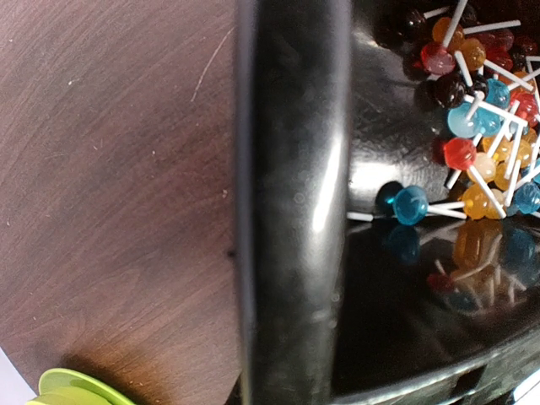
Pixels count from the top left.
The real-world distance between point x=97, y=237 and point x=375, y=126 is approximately 7.2 in.
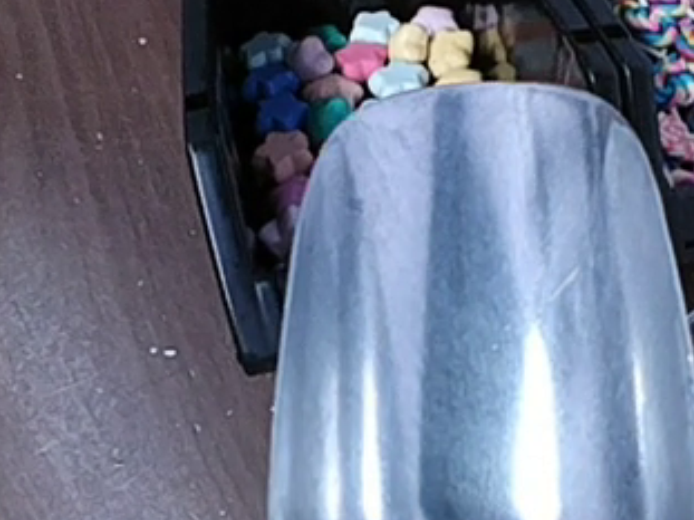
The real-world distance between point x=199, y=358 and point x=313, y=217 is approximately 8.0 in.
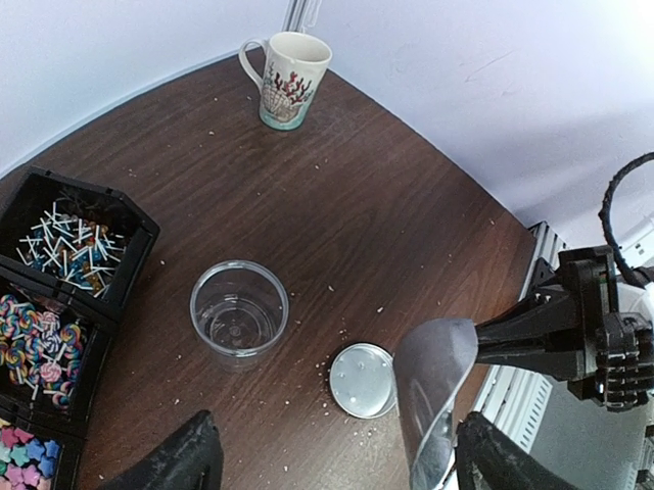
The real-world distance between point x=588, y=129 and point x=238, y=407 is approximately 27.6 in.
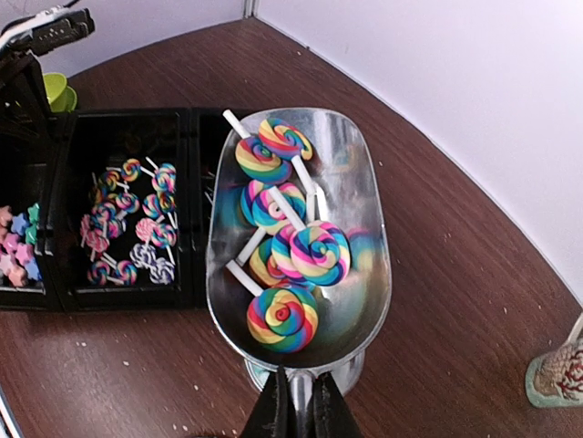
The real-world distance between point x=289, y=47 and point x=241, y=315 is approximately 24.2 in.
